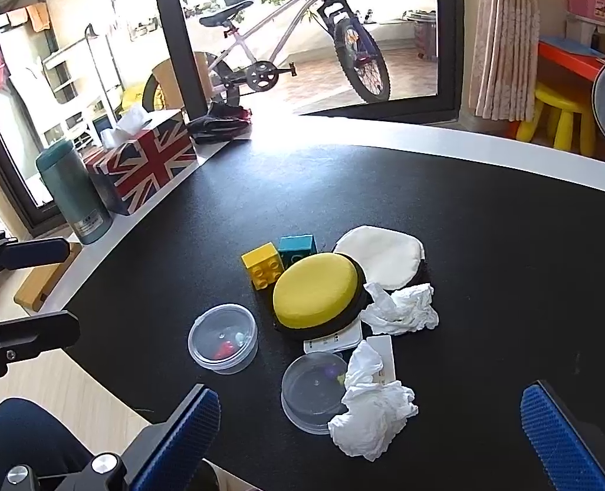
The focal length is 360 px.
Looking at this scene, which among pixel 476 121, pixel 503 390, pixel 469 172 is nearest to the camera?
pixel 503 390

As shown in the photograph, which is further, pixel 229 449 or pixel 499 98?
pixel 499 98

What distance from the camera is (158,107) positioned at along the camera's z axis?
164.8 centimetres

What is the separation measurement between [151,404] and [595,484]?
0.309 meters

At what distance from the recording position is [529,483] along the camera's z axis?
16.0 cm

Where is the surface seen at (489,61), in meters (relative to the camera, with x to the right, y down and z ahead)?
(0.633, -0.695, 1.071)

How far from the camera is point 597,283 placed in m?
0.257

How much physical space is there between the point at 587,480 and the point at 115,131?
0.624 m

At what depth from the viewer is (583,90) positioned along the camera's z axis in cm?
107.2

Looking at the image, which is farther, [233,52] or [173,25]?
[233,52]

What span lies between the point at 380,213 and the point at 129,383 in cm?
31.0

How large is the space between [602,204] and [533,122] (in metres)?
1.083

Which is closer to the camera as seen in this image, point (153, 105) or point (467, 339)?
point (467, 339)

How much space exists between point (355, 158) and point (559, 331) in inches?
13.70

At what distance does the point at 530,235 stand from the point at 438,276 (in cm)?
11.9

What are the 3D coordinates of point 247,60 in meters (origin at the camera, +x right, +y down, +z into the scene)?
(-0.288, -0.876, 1.556)

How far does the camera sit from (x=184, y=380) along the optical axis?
0.284 m

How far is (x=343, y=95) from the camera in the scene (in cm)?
178.4

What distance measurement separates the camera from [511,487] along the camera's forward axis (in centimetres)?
16.3

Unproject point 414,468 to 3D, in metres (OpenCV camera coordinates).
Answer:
(0.068, 0.143, 0.192)

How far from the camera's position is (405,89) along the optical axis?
1.866 m

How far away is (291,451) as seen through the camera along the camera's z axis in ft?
0.725

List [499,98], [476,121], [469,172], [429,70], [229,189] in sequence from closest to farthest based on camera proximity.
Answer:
[469,172]
[229,189]
[499,98]
[476,121]
[429,70]
